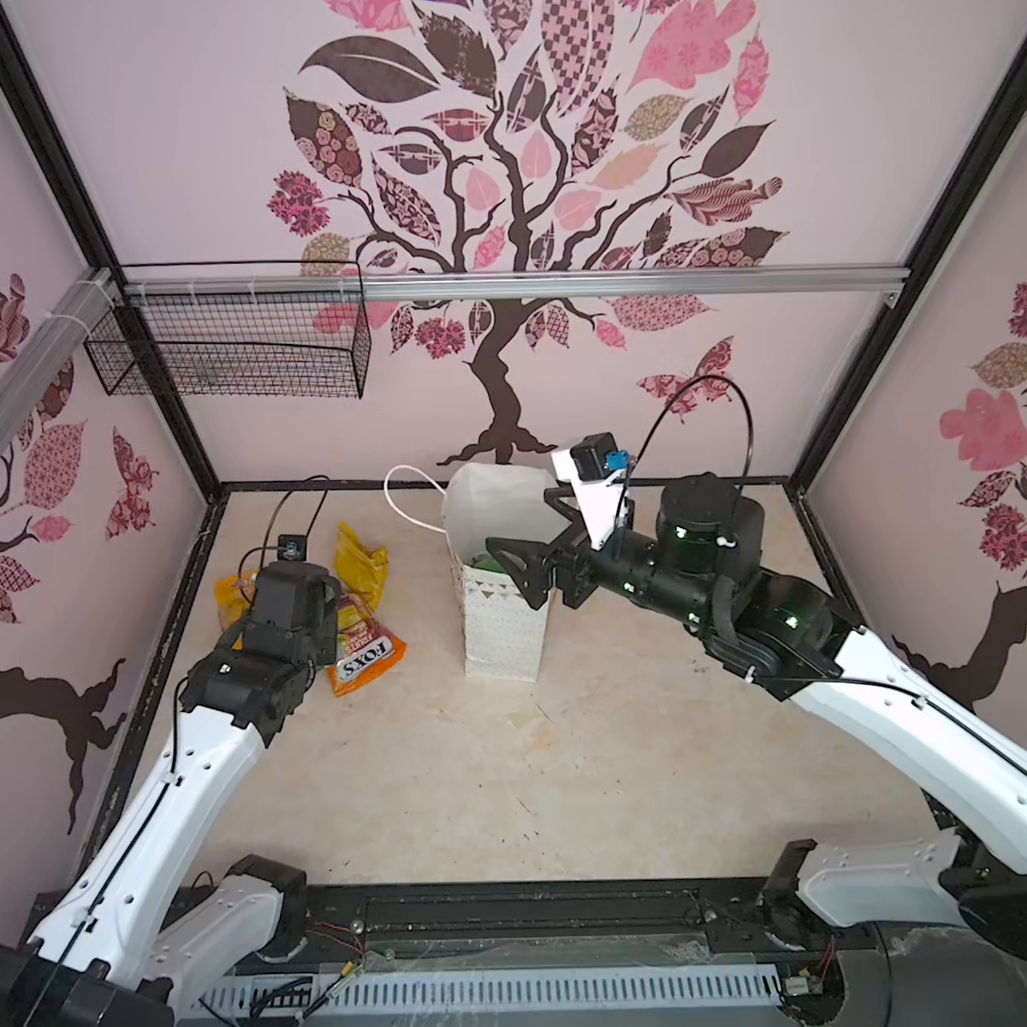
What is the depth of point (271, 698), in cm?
52.1
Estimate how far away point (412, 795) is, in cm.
86.8
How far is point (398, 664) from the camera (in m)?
0.996
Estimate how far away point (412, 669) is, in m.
0.987
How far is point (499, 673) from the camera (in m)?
0.958
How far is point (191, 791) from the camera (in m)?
0.459
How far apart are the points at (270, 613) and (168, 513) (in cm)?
61.5
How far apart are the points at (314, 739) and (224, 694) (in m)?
0.456
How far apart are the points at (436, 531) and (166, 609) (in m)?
0.614
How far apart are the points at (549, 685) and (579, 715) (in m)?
0.065
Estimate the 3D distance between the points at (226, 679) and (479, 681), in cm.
50.5
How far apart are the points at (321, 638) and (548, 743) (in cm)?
39.0
